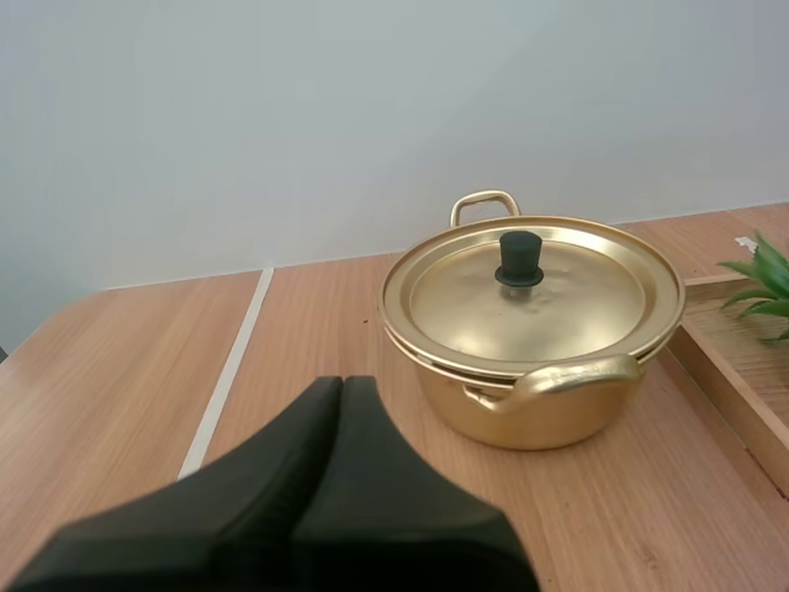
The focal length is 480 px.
Which edge of the photo, right or left, is the black knob farther from?

Left

Splitting the photo down the middle, which half would be wrong to throw away if the black knob is needed, left or right?

Right

